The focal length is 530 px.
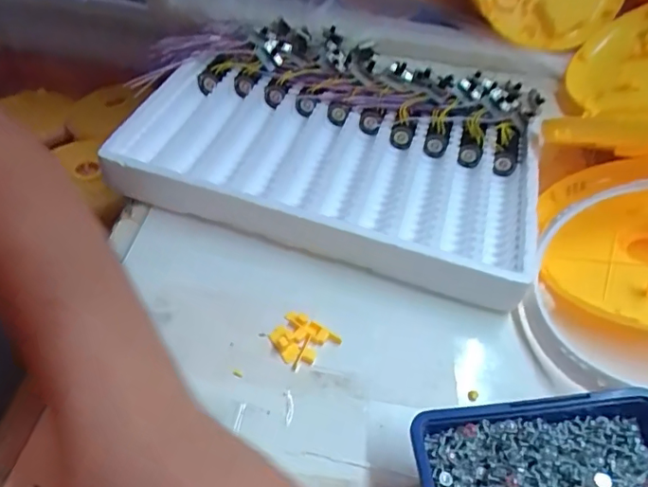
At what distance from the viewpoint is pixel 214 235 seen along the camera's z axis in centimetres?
42.0

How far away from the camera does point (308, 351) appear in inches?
14.06

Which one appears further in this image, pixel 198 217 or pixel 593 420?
pixel 198 217

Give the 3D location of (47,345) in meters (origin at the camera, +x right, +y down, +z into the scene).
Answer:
(-0.118, 0.043, 0.223)

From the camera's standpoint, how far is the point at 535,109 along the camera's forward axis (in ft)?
1.684

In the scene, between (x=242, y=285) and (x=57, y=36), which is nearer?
(x=242, y=285)

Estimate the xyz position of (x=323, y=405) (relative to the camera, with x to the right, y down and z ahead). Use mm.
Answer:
(0, 103, 337)

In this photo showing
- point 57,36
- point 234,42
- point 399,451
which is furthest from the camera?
point 57,36

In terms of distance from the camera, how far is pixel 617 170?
0.477 m

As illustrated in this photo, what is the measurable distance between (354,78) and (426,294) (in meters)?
0.240

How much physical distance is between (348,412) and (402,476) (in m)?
0.049

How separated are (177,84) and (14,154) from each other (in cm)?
23.0

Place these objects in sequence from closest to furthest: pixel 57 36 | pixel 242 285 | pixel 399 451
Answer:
1. pixel 399 451
2. pixel 242 285
3. pixel 57 36

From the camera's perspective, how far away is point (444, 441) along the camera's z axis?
0.946ft

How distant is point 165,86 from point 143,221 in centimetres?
14.5

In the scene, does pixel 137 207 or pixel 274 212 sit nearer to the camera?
pixel 274 212

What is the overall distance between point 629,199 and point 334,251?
226 mm

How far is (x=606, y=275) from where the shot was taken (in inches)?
16.02

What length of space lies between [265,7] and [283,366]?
448 mm

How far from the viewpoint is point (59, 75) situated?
111.5 centimetres

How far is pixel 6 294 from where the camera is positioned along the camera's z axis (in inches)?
9.76

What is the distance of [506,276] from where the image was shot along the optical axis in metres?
0.376

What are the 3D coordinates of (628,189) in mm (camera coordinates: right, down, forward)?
(230, -40, 406)
